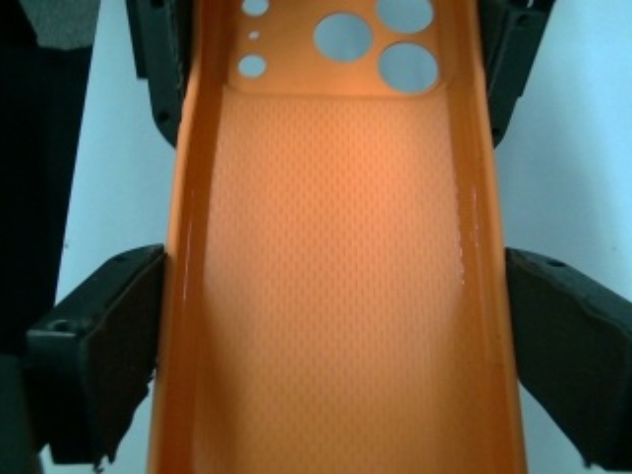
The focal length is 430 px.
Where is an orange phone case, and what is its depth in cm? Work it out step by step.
Position in the image: (336, 368)
Opposite edges: (168, 237), (500, 237)
Span in pixels = 500 − 168 = 332 px
Actual span ≈ 6.7 cm
Distance from the camera = focal length × actual span ÷ span in pixels = 430 × 6.7 ÷ 332 = 8.7 cm
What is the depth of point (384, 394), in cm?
8.5
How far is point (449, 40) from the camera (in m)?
0.103
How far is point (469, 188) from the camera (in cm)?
9.4
